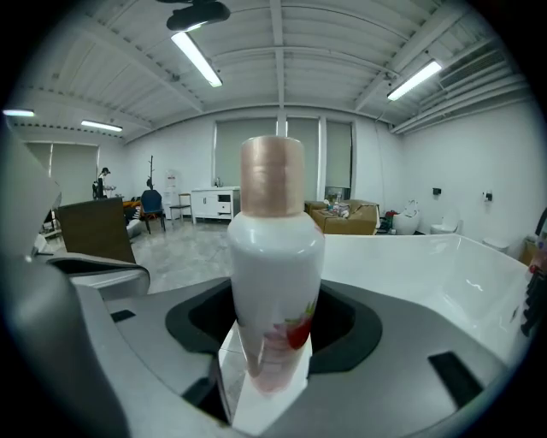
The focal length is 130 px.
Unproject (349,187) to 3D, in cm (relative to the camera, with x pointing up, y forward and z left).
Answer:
(70.2, 288.7, -189.0)

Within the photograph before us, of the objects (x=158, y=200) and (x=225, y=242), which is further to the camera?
(x=158, y=200)

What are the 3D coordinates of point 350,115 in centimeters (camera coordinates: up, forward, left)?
(246.5, 239.0, -190.9)

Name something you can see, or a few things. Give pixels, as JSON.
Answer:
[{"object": "bottle", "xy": [273, 257]}]

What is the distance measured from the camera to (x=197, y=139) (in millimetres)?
2808

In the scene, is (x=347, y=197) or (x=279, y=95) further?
(x=347, y=197)

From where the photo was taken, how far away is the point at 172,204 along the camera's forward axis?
291.0 centimetres

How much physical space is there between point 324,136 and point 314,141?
25.3 cm

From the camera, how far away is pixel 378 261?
18.34 inches

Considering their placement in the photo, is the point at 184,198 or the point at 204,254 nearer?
the point at 204,254

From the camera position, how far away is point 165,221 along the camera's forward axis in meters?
2.773

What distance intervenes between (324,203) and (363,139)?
6.699 ft

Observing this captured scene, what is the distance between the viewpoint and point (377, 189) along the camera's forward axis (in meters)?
2.649

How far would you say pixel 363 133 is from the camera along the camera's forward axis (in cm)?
244.7

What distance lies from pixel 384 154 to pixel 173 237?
16.064 feet

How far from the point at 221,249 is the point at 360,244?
1553 mm

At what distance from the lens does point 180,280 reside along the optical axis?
966 mm

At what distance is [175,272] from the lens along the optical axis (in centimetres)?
105.5
